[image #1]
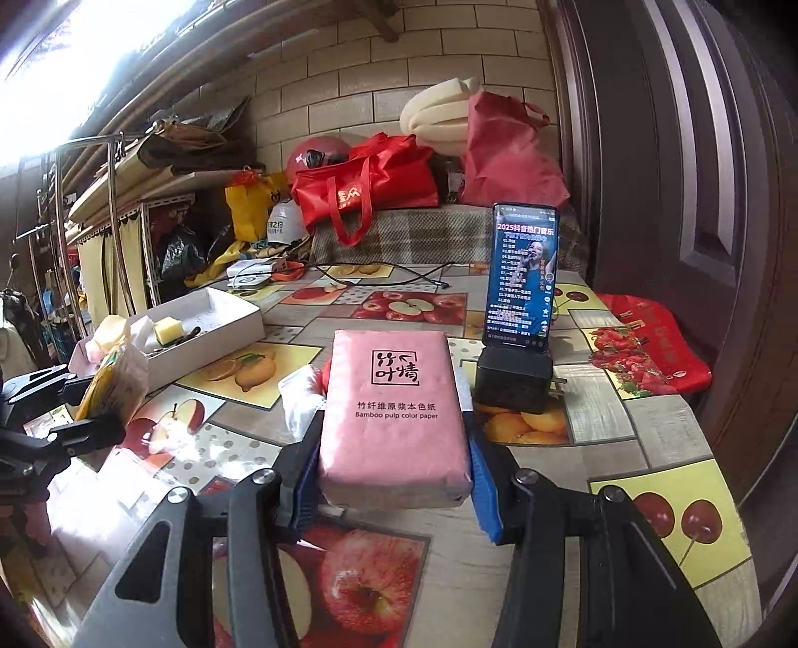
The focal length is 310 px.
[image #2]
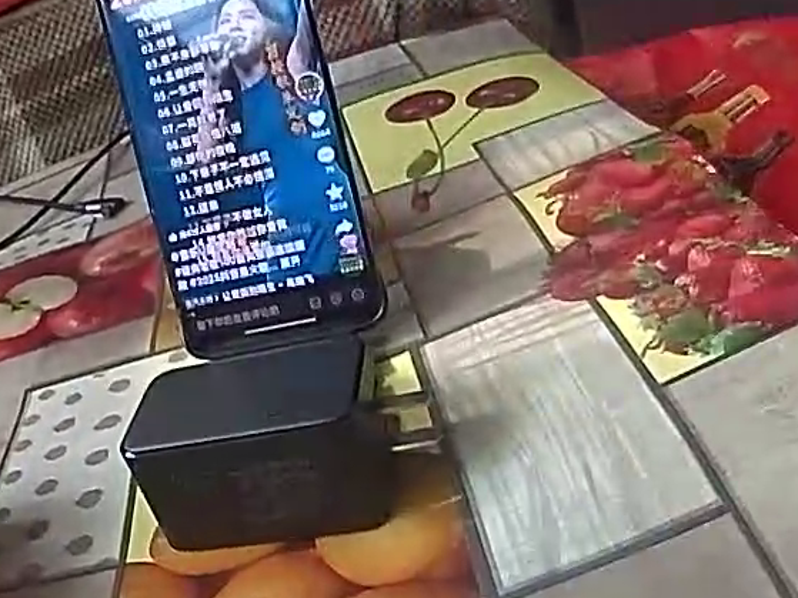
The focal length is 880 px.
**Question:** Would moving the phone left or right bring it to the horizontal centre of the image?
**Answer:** right

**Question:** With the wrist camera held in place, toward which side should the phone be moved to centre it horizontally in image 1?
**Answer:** left

